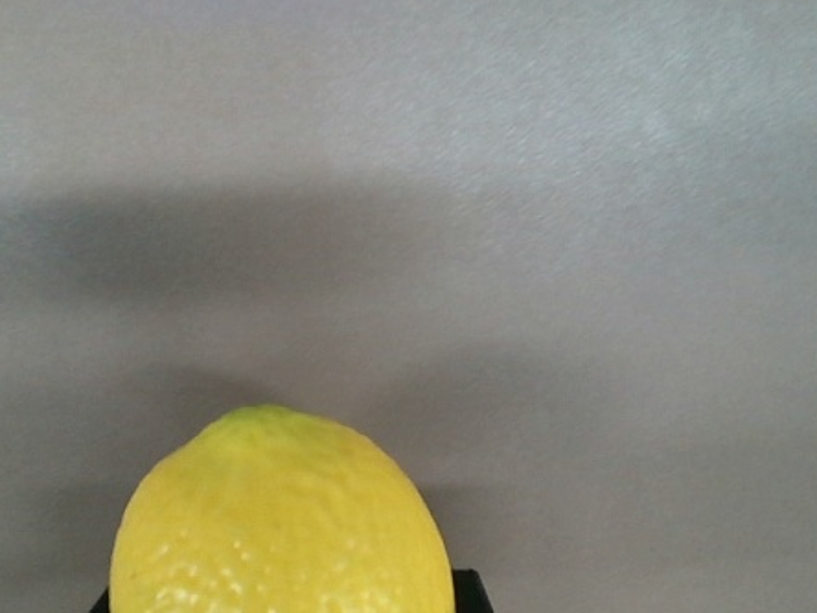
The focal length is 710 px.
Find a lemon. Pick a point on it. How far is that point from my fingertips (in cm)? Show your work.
Where the fingertips would meet: pixel (298, 595), depth ~ 16.4 cm
Lemon: pixel (280, 586), depth ~ 11.2 cm
Forward = object depth - fingertip depth = 11.2 - 16.4 = -5.2 cm
Right of the fingertips ~ 0.1 cm
Down from the fingertips ~ -2.0 cm
Total distance = sqrt(forward**2 + right**2 + down**2) = sqrt((-5.2)**2 + 0.1**2 + (-2.0)**2) = 5.6 cm
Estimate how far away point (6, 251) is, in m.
0.18
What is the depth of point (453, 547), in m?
0.20
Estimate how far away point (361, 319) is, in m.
0.19
